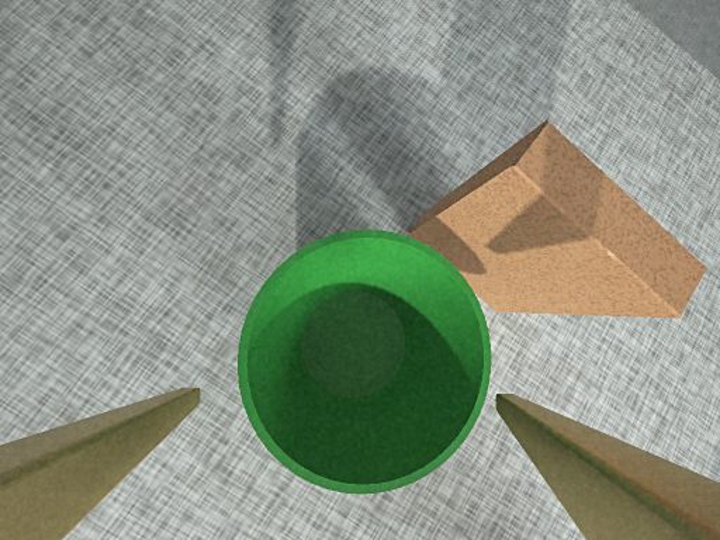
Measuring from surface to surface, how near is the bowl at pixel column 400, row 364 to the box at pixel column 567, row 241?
About 1.7 cm.
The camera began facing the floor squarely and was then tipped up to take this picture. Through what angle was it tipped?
About 12 degrees.
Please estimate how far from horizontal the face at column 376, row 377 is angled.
About 0 degrees.
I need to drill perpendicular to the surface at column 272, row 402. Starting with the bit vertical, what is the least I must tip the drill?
About 68 degrees.
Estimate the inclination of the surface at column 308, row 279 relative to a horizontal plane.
About 66 degrees.
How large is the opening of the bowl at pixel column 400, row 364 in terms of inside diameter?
About 10.6 cm.
